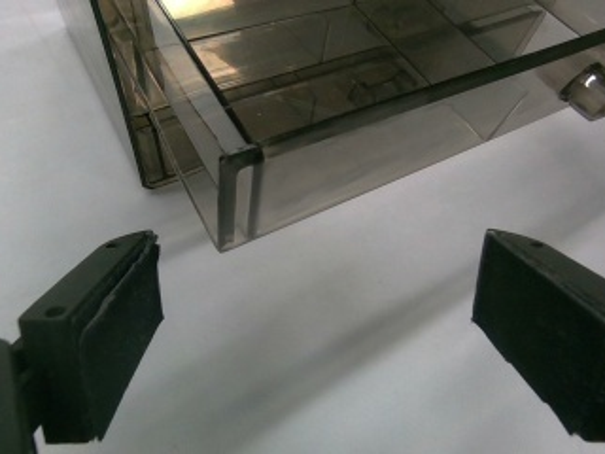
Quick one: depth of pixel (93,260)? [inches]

~3.1 in.

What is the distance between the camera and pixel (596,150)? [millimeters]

~227 mm.

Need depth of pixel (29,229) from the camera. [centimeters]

~15.3 cm.

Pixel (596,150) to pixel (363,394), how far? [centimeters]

~18.8 cm.

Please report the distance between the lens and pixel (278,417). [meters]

~0.133 m.

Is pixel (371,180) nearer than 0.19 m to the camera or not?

Yes.

